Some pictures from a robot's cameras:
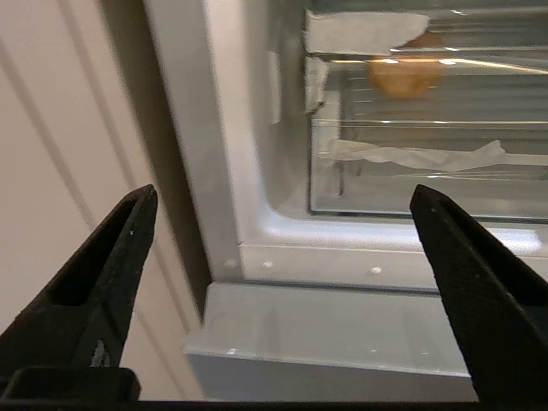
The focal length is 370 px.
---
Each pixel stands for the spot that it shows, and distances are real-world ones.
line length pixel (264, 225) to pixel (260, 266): 43 mm
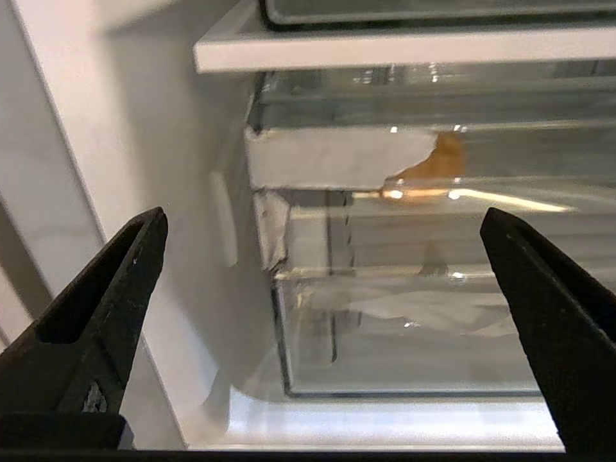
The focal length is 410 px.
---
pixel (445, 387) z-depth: 216 mm
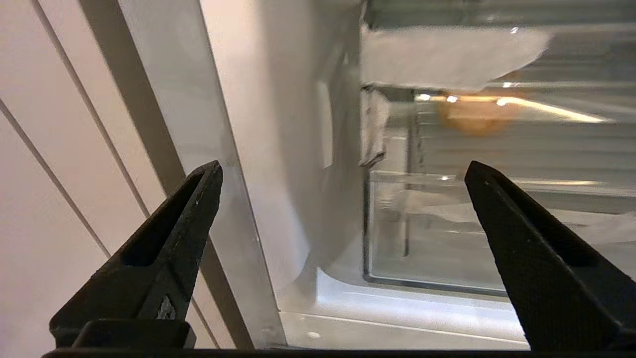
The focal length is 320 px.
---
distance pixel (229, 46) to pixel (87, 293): 78 mm
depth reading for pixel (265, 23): 102 mm
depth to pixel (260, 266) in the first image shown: 297 mm
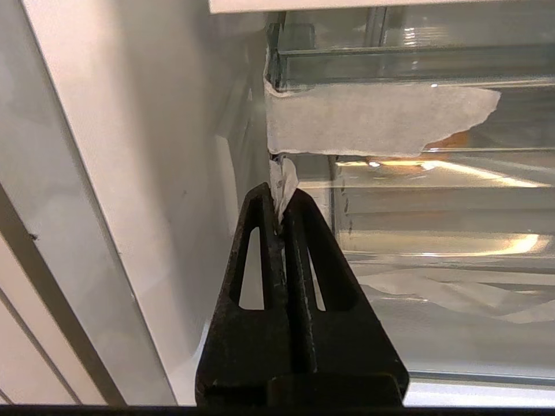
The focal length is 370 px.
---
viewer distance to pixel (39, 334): 184 mm
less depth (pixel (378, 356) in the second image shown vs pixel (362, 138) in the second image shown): Pixel (362, 138) in the second image shown
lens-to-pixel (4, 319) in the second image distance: 186 mm
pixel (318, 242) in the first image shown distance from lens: 279 mm
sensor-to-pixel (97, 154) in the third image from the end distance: 114 mm
